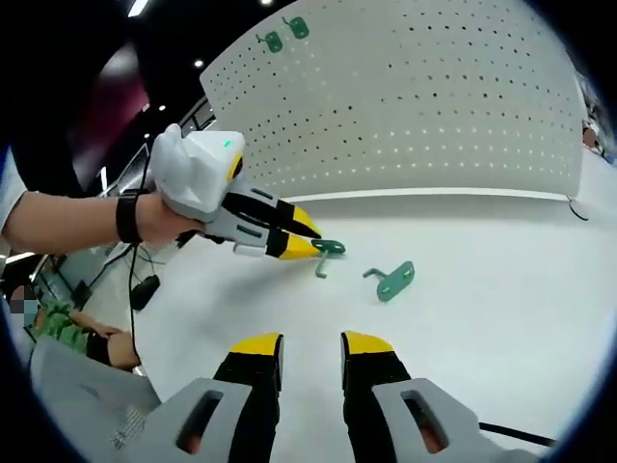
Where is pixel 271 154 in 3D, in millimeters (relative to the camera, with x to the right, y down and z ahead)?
(-81, -168, 378)

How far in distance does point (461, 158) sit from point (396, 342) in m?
0.262

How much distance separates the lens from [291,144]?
13.48 inches

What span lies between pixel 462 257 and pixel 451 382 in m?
0.127

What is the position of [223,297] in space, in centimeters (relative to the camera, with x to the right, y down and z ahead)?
(-12.2, 8.1, 25.3)

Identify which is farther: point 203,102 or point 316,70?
point 203,102

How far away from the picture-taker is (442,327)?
0.411 feet

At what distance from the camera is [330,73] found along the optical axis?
0.227 metres

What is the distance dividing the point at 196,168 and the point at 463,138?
1.043ft

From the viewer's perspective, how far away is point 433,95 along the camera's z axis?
0.185 meters

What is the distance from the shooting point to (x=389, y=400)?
4.6 centimetres

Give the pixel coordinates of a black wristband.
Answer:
(126, 217)

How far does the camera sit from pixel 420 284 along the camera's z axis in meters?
0.168

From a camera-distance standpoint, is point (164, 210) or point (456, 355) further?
point (164, 210)

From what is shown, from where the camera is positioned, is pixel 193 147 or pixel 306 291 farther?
pixel 306 291

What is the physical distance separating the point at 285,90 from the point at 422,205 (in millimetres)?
286

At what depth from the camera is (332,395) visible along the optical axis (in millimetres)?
116

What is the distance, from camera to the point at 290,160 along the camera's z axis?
0.368 m
